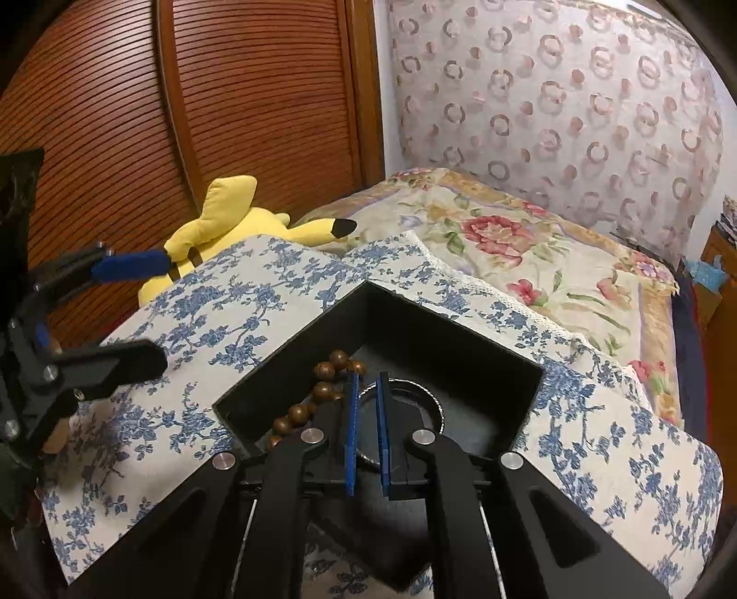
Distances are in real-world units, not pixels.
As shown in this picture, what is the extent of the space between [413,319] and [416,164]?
212.7 cm

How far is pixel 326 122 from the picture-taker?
910mm

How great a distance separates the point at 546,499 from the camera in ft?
0.156

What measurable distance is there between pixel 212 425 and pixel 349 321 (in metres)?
0.131

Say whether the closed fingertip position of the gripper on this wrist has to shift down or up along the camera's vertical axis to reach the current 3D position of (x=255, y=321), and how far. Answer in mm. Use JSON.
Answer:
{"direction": "up", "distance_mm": 26}

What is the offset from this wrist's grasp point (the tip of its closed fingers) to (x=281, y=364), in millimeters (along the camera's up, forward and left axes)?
(6, 27, 51)

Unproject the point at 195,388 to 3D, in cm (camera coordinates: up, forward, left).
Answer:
(-6.5, 20.2, 14.4)

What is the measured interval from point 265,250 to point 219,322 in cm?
12.9

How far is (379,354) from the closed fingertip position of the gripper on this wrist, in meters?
0.080

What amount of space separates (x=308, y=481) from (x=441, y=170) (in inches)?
52.19

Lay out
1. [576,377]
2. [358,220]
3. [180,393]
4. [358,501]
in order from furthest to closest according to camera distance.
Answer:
[358,220] → [180,393] → [576,377] → [358,501]

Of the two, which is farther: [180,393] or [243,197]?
[243,197]

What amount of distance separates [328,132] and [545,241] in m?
0.902

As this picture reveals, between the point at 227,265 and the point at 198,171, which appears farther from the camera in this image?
the point at 198,171

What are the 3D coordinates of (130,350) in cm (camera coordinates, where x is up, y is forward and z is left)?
(-1.4, 7.4, 8.5)

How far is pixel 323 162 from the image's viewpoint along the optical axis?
3.278 ft

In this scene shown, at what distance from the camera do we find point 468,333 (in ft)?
0.496

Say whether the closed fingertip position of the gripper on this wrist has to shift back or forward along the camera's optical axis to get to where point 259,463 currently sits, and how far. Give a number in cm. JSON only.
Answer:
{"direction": "back", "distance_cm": 6.0}

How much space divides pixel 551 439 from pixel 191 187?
90.7 cm

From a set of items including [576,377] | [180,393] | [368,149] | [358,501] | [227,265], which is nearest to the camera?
[358,501]

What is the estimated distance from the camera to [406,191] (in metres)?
1.051

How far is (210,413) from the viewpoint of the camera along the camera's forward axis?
0.185 meters

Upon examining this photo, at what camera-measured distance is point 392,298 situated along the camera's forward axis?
0.179m

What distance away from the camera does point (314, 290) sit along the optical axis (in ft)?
0.918

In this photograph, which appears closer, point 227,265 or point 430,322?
point 430,322

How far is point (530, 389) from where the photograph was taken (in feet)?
0.428

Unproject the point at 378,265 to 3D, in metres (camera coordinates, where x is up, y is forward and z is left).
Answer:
(0.101, 0.628, -0.025)
